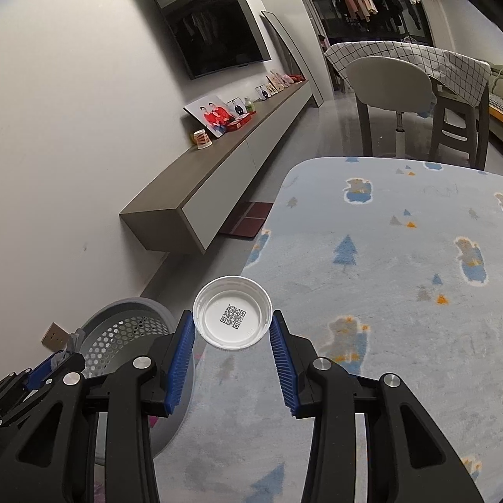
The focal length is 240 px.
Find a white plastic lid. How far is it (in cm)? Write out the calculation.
Position in the image: (233, 310)
Opposite edges: (193, 312), (272, 312)
Size in pixels = 272 − 193 = 79 px
Real size ≈ 4.1 cm
Distance from the camera = focal length × real size ÷ size in pixels = 240 × 4.1 ÷ 79 = 12.5 cm
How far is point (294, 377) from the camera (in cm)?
7.3
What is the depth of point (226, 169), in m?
0.853
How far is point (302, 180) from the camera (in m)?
0.445
